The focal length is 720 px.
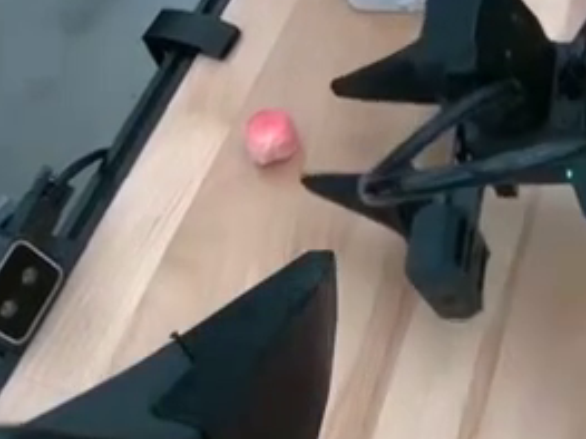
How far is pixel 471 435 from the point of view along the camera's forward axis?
339mm

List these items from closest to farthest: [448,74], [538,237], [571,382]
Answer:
[448,74]
[571,382]
[538,237]

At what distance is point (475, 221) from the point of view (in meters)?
0.309

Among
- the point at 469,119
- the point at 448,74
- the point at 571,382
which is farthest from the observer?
the point at 571,382

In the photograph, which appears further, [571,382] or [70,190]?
[70,190]

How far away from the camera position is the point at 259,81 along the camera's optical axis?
0.455 metres

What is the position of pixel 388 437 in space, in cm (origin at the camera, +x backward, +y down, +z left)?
(-34.7, 10.3, -4.6)

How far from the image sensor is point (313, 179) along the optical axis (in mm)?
366

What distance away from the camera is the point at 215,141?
44.1 cm

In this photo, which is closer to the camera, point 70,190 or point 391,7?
point 70,190

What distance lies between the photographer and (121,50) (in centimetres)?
156.1

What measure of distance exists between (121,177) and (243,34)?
0.121 m

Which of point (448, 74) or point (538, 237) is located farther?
point (538, 237)

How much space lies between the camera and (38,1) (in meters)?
1.671

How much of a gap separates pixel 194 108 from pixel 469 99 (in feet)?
0.723

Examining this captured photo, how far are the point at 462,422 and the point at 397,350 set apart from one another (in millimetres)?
46

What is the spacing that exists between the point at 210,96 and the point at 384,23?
4.72 inches

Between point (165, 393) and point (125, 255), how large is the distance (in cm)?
36.1

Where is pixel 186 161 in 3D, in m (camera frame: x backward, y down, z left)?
(-0.438, -0.035, 0.061)

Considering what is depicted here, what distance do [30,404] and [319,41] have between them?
0.854 feet

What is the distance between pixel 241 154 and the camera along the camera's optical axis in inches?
17.07

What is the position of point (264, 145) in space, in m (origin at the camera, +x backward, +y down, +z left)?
(-0.407, -0.041, 0.015)

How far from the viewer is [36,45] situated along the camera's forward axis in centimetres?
161.1
